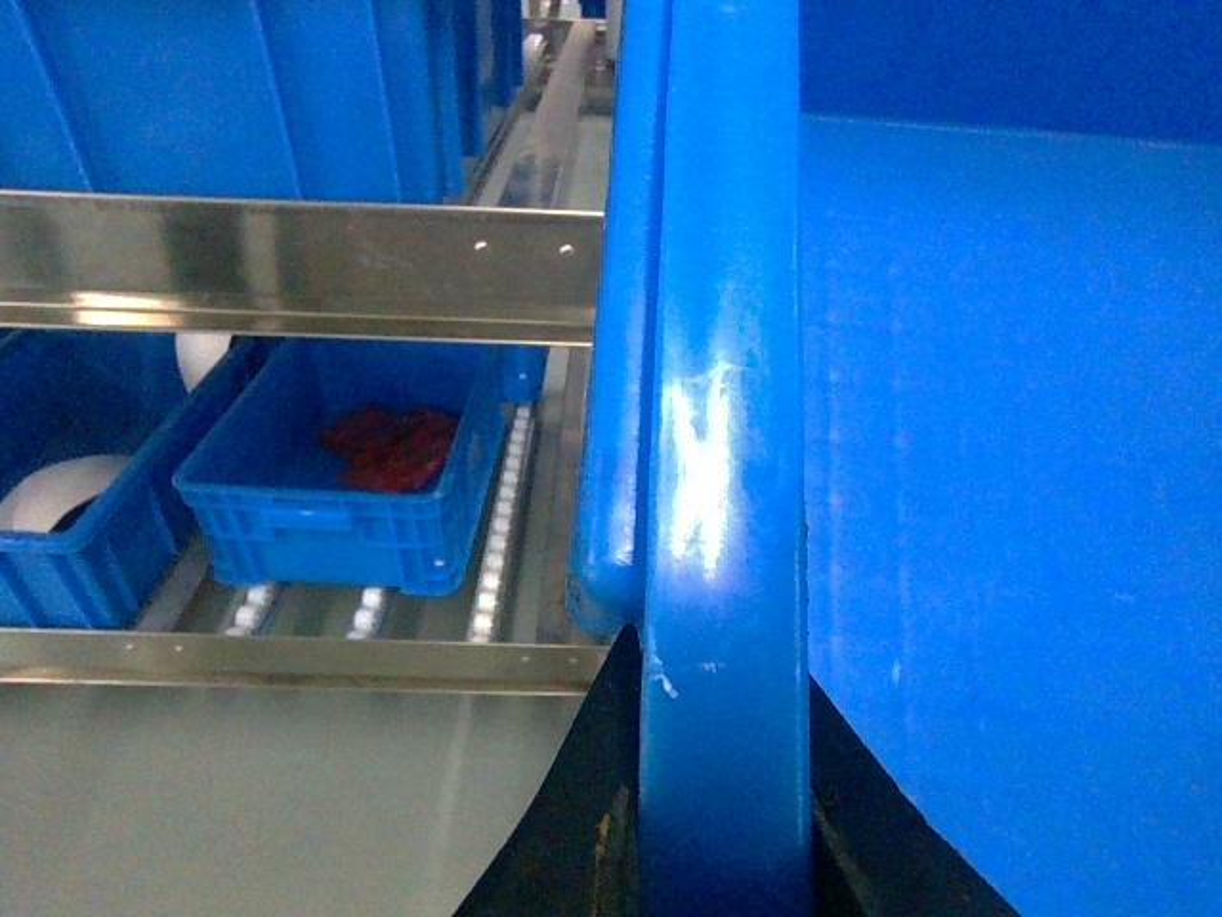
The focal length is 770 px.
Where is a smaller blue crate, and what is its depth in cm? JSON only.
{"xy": [273, 507], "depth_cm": 93.2}
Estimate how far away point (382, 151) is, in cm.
49.7
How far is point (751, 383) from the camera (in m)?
0.078
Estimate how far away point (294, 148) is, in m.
0.496
